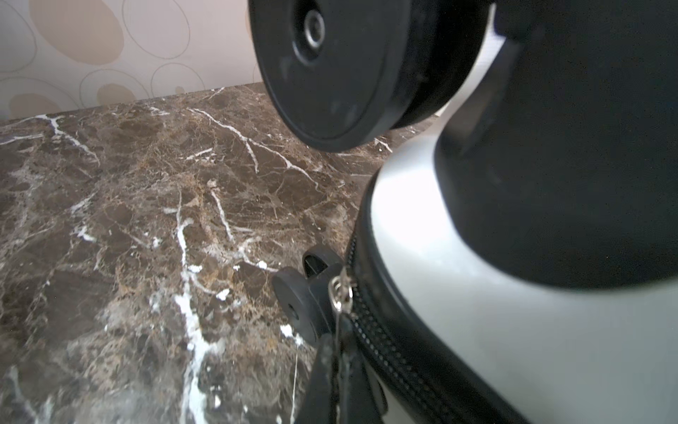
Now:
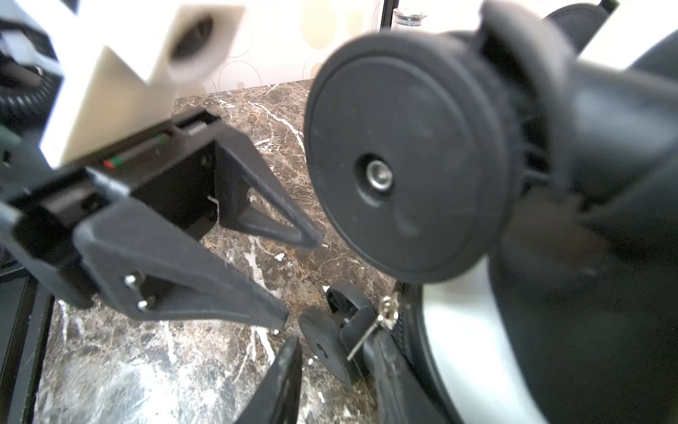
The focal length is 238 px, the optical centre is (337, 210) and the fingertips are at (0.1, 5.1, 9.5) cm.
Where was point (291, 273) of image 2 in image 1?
[238, 315]
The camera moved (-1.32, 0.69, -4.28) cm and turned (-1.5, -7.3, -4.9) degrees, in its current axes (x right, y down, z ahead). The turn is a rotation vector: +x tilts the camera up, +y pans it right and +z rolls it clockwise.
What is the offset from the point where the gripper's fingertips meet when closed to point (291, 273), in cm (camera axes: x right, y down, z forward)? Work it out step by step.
Same point in image 1: (238, 315)
Lens distortion: small
Without the rotation = (238, 315) rotated by (1.5, 7.3, 4.9) degrees = (265, 296)
Parallax in x = 265 - 291 = -26 px
Pixels from centre = 265 - 337 = -72 px
Depth = (focal length * move right - pixels from centre * move ahead) / parallax = (238 * (-1.32) - (-72) * (-4.28)) / (-26) = (-314.16 - 308.16) / (-26) = -622.32 / (-26) = 23.9 cm
Right of the camera ~ -4.7 cm
Down from the camera ~ 5.9 cm
Offset = (right, down, depth) - fingertips = (-4.7, 5.9, 23.9) - (0.1, 5.1, 9.5) = (-4.8, 0.8, 14.4) cm
Would closing now pinch that exact spot? no
